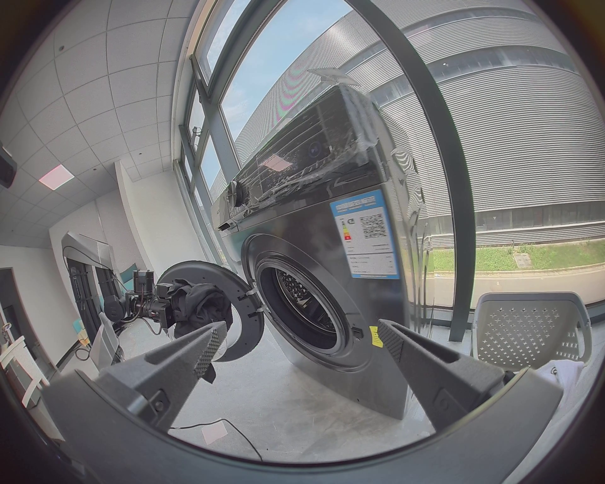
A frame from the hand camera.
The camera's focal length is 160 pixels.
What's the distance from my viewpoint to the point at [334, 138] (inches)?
6.1
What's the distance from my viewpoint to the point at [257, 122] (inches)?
41.9
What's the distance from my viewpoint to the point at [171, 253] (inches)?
134.7
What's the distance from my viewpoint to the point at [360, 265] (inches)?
8.3
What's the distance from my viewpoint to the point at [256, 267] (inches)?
18.7
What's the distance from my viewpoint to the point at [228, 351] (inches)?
21.8
